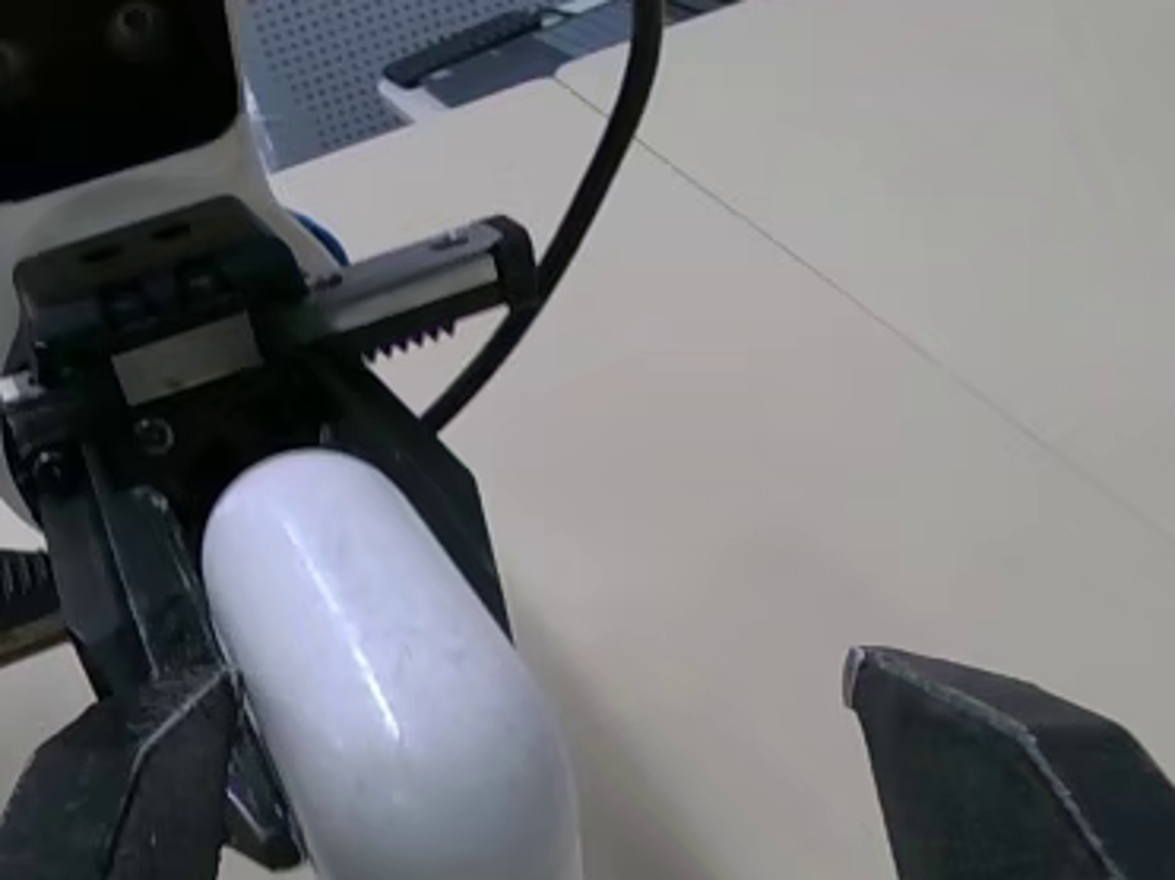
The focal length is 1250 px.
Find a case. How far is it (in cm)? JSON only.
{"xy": [378, 758], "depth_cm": 8.9}
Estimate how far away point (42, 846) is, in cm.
7.1
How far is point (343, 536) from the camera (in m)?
0.104
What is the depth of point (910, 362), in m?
0.415
